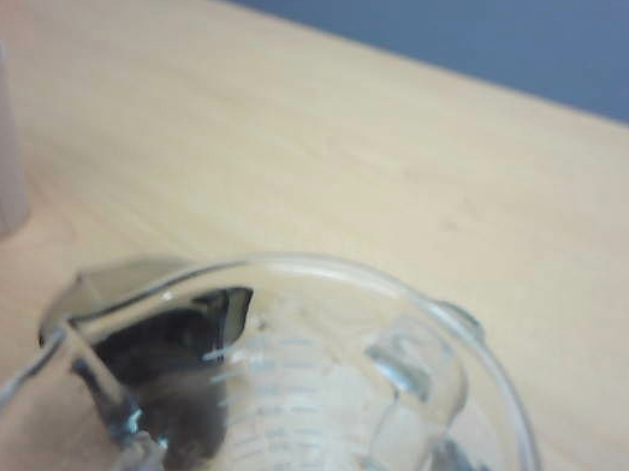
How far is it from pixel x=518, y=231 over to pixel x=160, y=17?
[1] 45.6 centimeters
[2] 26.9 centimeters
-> 1
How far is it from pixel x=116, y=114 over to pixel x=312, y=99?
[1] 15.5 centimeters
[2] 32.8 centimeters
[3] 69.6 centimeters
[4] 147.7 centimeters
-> 1
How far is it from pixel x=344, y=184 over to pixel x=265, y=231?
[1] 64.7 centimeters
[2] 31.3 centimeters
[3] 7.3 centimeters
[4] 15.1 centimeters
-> 3
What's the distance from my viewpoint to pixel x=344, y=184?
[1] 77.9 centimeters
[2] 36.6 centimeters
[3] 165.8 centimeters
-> 2
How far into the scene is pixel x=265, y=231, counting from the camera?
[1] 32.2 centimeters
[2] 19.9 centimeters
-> 1
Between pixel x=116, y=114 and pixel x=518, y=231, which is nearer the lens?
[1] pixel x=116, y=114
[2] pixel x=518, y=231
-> 2
